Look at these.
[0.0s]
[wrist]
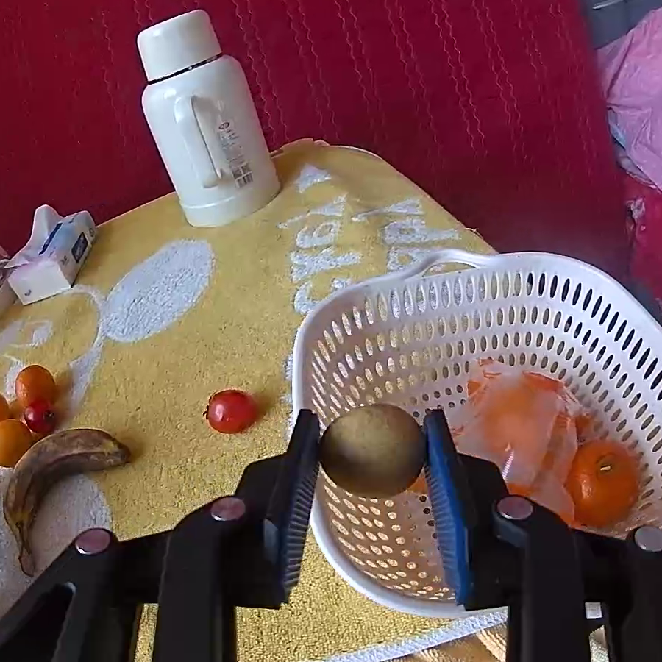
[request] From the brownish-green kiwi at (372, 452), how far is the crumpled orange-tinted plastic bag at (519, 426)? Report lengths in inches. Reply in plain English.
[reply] The Euclidean distance from the brownish-green kiwi at (372, 452) to the crumpled orange-tinted plastic bag at (519, 426) measures 3.8 in.
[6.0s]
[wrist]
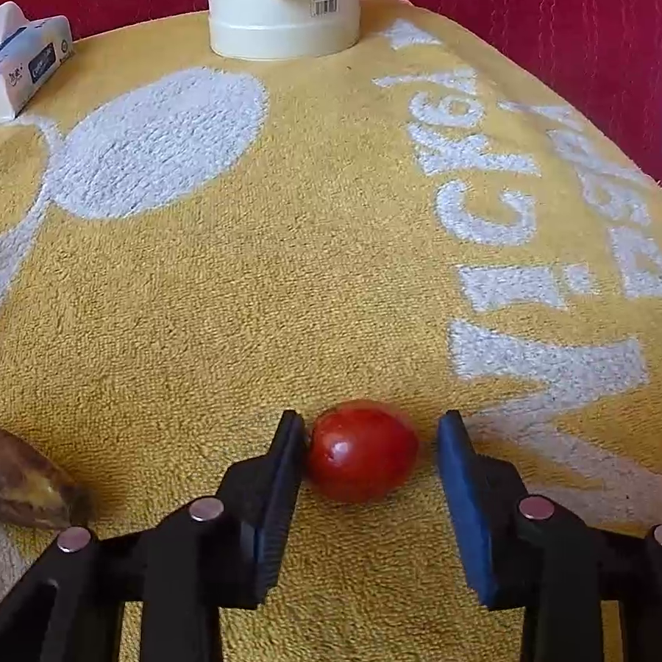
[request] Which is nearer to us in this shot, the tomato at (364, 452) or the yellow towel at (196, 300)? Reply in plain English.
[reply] Of the tomato at (364, 452) and the yellow towel at (196, 300), nearest the camera position is the tomato.
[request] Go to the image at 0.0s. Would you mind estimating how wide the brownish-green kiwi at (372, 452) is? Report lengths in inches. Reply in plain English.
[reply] Edge to edge, the brownish-green kiwi at (372, 452) spans 1.1 in.
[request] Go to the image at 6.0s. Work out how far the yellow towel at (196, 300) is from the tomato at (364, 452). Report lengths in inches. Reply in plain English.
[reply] As the crow flies, the yellow towel at (196, 300) to the tomato at (364, 452) is 3.4 in.
